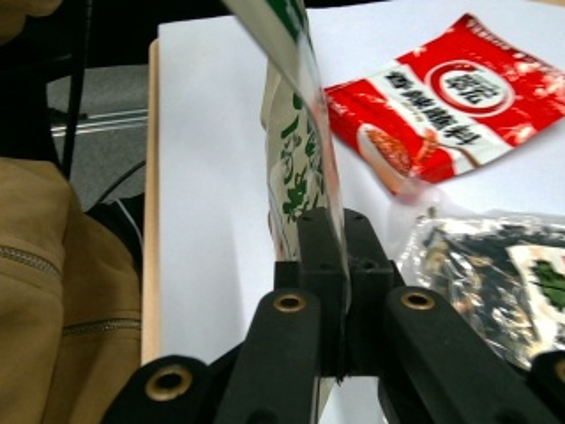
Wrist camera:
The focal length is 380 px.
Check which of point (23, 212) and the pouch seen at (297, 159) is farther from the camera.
The more distant is point (23, 212).

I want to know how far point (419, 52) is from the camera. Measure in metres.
0.401 m or so.

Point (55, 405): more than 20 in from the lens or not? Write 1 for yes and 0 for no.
0

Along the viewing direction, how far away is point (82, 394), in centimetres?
Close to 23.3 cm.

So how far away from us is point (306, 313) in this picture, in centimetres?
6.8 cm or so.

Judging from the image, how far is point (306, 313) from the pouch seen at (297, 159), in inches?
3.1 in

